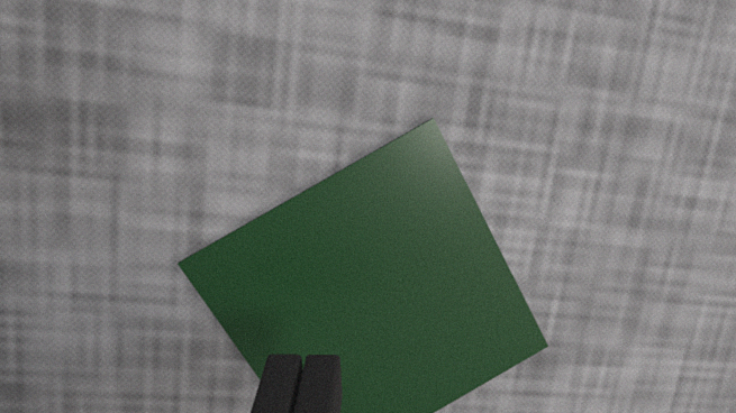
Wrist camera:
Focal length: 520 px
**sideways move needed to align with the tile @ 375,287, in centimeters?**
Roughly 1.7 cm right for the tile @ 375,287.

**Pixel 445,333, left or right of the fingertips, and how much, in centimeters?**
Maybe 4.4 cm right.

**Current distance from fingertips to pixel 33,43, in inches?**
Something like 5.1 in.

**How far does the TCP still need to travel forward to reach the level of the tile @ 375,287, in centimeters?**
It's 5.2 cm.

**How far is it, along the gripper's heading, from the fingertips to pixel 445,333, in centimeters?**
Looks like 5.0 cm.

